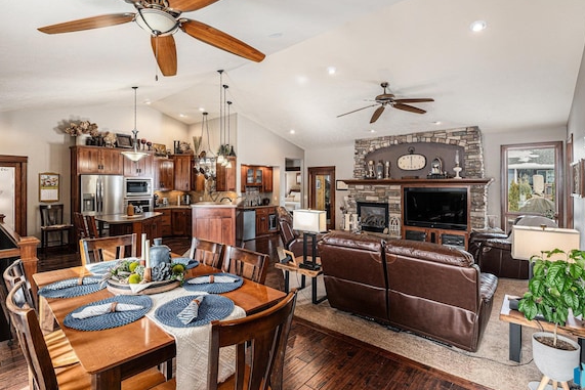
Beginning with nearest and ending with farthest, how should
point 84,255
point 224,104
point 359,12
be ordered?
point 84,255 → point 359,12 → point 224,104

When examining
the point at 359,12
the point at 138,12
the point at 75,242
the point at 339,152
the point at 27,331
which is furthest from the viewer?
the point at 339,152

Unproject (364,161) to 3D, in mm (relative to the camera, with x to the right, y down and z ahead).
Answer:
(1992, -954, 8800)

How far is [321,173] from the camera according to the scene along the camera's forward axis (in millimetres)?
10028

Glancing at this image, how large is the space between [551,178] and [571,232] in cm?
543

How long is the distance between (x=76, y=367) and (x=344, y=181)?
25.6 ft

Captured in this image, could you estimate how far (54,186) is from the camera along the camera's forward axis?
6561mm

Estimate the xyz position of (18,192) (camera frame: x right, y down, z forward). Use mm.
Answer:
(-5600, -44, 6102)

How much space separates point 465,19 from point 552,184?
4752 mm

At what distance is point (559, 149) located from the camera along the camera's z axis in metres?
6.60

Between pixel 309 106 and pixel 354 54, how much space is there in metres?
2.38

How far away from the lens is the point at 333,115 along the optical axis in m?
7.37

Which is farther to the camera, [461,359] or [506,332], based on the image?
[506,332]

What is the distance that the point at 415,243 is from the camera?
280cm

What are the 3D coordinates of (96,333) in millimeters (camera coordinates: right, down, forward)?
(-834, 588, 1293)

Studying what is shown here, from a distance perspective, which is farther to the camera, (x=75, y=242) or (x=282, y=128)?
(x=282, y=128)

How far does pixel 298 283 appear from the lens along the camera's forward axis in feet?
15.0

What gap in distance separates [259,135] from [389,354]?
7150 millimetres

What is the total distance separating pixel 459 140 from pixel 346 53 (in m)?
3.95

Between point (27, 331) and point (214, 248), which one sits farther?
point (214, 248)

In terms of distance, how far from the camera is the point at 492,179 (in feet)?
23.3

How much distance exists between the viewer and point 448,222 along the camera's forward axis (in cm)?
737

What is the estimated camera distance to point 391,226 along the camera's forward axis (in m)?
8.16
